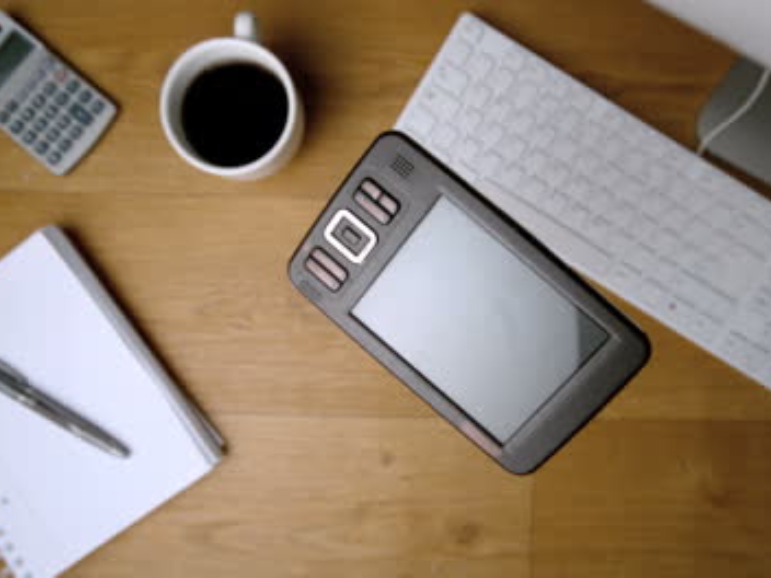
depth of the white coffee mug @ (220,58): 64 centimeters
estimated width of the white coffee mug @ (220,58): 9 centimeters
the silver pen @ (36,399) depth (from camera): 68 centimeters
the white calculator @ (29,93) depth value: 69 centimeters
est. distance the white coffee mug @ (220,58) to the silver pen @ (36,399): 27 centimeters
